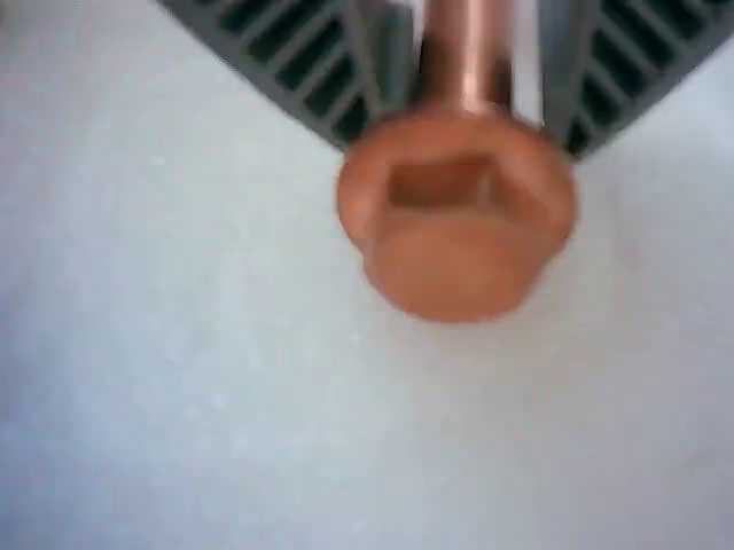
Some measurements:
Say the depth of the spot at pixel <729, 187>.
4.5 inches
